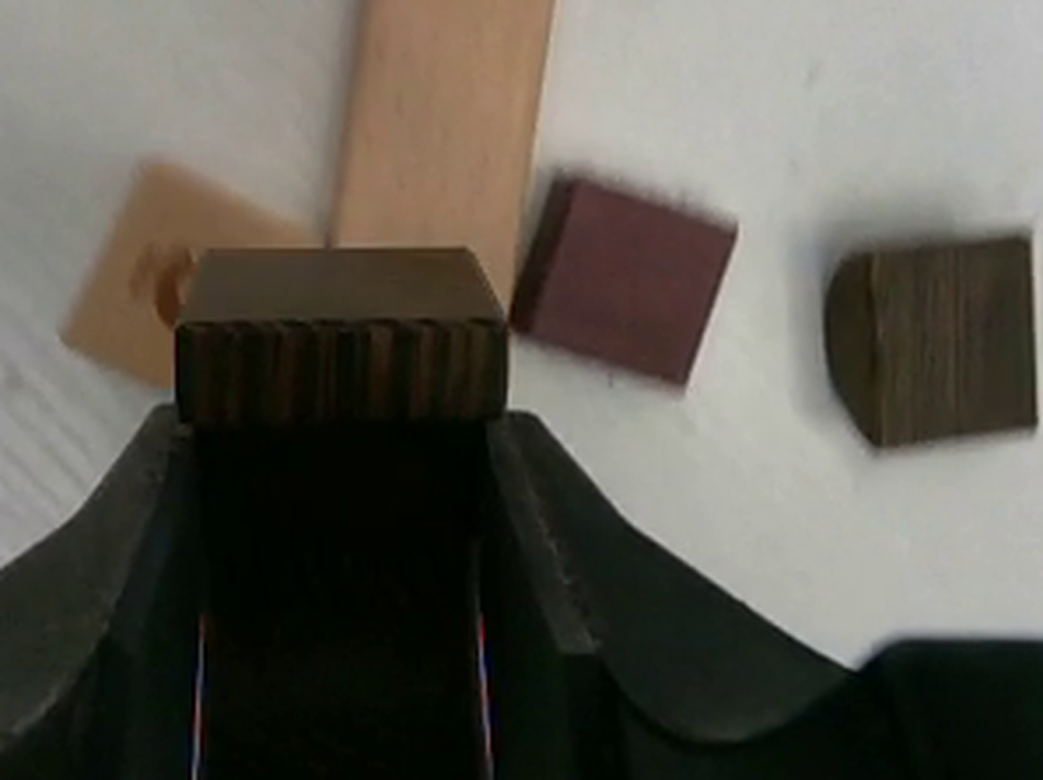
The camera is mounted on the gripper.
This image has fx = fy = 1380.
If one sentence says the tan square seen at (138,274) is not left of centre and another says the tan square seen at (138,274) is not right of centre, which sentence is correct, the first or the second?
the second
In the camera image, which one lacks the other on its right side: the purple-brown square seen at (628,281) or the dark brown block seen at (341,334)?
the purple-brown square
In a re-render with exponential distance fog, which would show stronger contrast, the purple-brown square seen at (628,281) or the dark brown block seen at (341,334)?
the dark brown block
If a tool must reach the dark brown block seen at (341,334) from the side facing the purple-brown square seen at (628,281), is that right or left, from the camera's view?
right
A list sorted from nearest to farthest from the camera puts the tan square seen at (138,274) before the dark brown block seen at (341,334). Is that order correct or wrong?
wrong
